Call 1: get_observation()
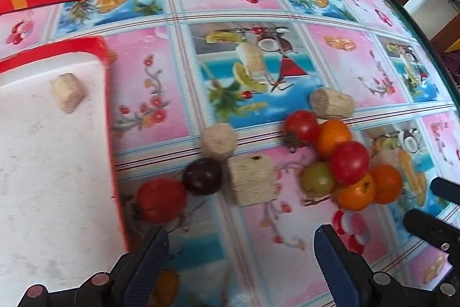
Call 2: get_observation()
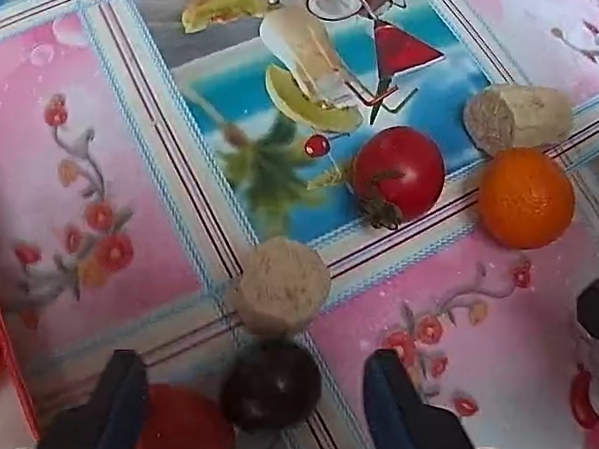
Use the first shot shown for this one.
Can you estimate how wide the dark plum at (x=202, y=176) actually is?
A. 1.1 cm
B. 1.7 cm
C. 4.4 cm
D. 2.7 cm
D
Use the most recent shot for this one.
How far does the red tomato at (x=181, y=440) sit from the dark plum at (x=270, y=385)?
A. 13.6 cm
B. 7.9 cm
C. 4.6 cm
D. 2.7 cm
D
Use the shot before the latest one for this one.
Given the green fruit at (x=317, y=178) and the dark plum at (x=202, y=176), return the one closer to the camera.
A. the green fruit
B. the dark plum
B
